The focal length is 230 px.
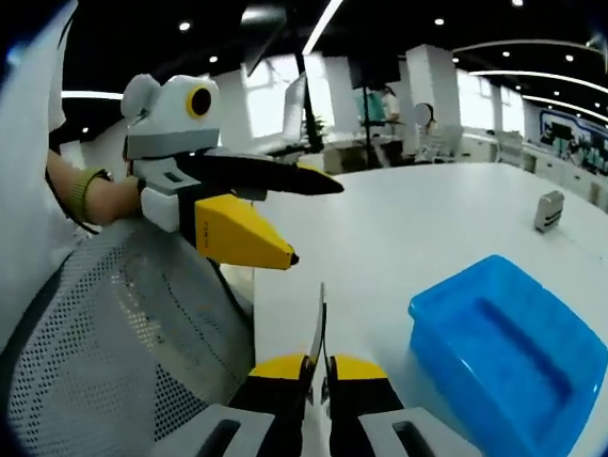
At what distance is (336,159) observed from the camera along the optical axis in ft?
9.463

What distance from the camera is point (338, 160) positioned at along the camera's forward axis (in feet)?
9.375

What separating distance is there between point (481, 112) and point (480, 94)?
45.8cm

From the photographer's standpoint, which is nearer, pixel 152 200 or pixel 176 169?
pixel 152 200

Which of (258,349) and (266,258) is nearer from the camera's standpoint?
(266,258)

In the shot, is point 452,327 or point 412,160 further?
point 412,160

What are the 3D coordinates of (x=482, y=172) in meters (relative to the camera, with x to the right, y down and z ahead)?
(0.623, -0.214, 0.596)

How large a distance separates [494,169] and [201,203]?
999 mm

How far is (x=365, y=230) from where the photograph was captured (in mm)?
347

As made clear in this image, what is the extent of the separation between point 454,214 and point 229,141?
408.5 cm

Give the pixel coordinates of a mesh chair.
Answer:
[111,335]

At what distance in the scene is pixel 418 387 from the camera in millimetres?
119

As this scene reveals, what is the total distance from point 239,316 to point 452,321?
0.207 m

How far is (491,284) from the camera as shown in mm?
155

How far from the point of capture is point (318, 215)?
1.406 feet

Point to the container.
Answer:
(506, 362)

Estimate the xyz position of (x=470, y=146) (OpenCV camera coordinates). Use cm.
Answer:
(229.7, -120.4, 237.5)

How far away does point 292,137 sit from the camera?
2.462 ft

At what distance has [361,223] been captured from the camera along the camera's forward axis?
1.216 feet
